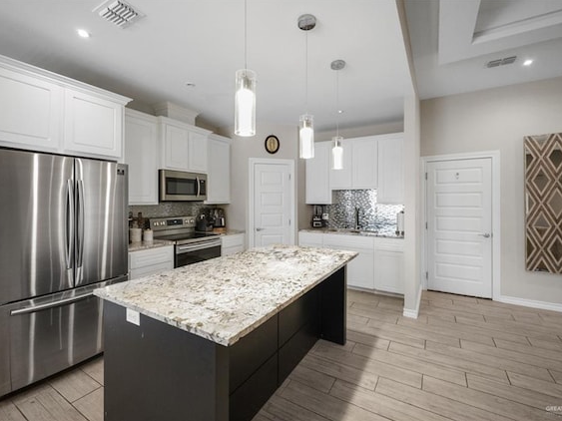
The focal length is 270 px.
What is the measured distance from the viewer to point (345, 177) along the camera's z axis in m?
4.60

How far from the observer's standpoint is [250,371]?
67.8 inches

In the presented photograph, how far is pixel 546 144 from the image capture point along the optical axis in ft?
11.1

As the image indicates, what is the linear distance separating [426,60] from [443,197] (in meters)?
1.99

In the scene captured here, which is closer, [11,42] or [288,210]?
[11,42]

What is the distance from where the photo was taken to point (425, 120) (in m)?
4.13

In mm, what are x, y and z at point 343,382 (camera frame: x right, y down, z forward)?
(491, 1342, 2136)

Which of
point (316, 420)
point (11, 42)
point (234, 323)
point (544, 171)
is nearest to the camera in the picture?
point (234, 323)

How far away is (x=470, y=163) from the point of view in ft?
12.7

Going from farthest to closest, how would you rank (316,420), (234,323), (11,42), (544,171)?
(544,171), (11,42), (316,420), (234,323)

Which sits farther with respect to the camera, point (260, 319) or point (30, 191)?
point (30, 191)

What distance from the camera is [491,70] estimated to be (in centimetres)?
318

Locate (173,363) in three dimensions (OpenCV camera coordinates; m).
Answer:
(-0.49, 0.70, 1.26)

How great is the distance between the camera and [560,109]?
335 cm

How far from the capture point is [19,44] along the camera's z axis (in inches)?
90.8

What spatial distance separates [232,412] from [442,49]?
3.46 metres

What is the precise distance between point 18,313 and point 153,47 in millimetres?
2295

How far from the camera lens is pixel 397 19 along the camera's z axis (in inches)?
76.2

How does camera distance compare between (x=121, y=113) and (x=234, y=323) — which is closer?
(x=234, y=323)

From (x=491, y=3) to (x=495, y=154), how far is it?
2.03m

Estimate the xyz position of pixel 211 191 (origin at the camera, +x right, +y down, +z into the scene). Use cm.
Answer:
(-110, -31, 432)

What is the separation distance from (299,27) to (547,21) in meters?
2.11

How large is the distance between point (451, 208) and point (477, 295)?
1297mm
